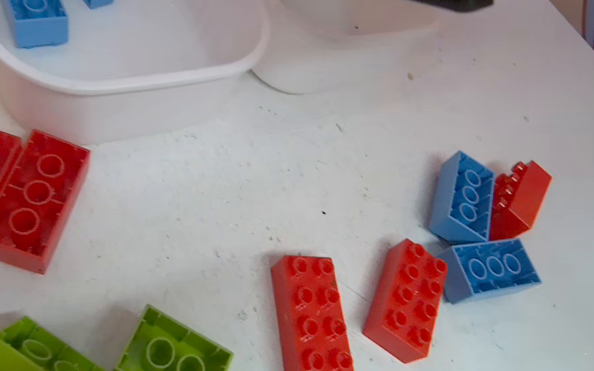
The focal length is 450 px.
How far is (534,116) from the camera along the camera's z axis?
483mm

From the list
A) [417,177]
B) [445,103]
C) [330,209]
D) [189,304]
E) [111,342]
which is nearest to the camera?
[111,342]

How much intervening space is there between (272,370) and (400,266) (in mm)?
102

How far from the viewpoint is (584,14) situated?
0.677 meters

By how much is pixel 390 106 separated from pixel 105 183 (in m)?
0.246

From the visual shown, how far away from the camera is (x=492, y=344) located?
1.049 ft

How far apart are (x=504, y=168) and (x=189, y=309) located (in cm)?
30.5

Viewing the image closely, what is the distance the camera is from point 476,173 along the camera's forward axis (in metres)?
0.364

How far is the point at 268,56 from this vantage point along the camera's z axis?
0.316 metres

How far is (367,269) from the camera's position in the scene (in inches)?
11.89

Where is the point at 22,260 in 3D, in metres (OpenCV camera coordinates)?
(-0.130, 0.033, 0.190)

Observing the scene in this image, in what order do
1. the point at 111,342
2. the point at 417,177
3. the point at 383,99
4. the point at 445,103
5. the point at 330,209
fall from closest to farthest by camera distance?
the point at 111,342, the point at 330,209, the point at 417,177, the point at 383,99, the point at 445,103

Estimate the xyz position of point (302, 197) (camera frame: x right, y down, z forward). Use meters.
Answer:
(0.001, 0.008, 0.307)

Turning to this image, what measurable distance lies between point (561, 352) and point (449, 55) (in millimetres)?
263

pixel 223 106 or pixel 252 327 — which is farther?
pixel 223 106

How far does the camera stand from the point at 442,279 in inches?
11.90

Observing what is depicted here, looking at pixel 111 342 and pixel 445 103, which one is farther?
pixel 445 103

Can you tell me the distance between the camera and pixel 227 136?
30.2 centimetres

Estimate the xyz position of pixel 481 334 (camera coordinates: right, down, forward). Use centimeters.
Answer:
(11.8, 9.3, 32.0)

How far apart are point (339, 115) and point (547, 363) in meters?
0.213

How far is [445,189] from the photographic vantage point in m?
0.350

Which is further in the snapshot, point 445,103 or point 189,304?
point 445,103

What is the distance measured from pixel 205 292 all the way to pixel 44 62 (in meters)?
0.168
